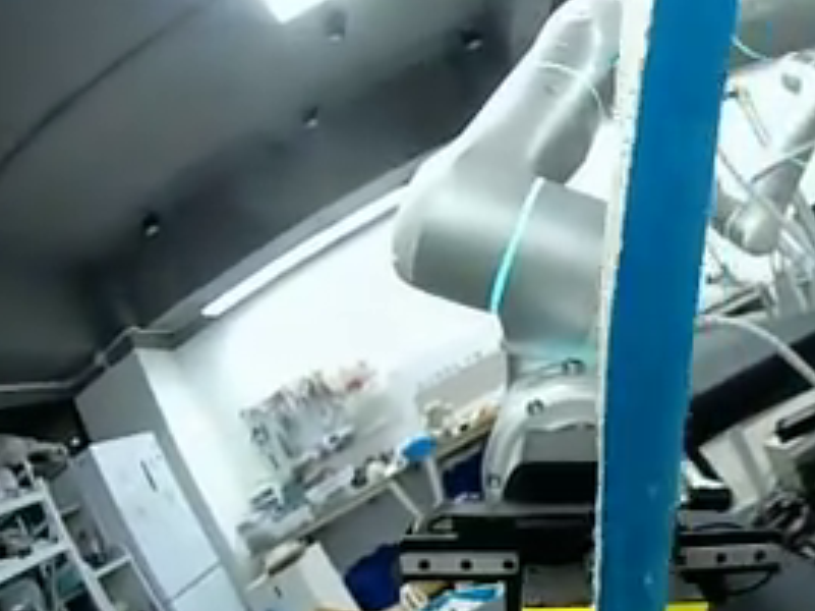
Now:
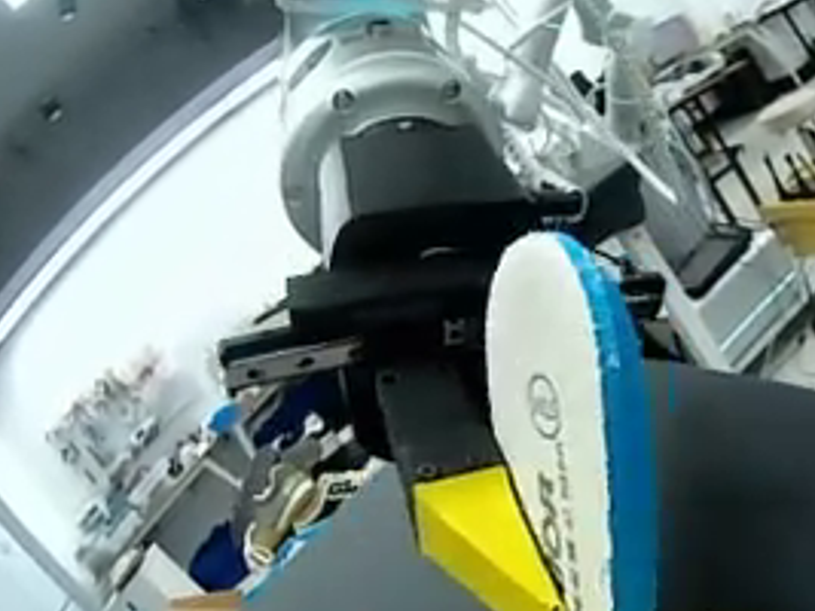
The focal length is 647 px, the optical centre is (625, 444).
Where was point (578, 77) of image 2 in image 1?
out of view
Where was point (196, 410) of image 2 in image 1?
[394, 433]
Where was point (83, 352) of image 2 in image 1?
[296, 350]
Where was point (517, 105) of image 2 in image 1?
[755, 234]
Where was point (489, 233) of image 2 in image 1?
hidden
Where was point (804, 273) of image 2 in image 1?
out of view
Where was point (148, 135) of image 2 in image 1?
[400, 166]
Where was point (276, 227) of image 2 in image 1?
hidden
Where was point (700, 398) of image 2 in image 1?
out of view
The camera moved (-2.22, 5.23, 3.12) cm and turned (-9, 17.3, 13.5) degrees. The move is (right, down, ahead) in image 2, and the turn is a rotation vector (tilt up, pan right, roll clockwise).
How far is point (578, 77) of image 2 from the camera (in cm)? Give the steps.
In image 1: out of view, so can't triangulate
Depth ≈ 177.2 cm
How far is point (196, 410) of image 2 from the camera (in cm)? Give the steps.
In image 1: (394, 433)
Lens distortion: too large to triangulate
Depth ≈ 383.7 cm
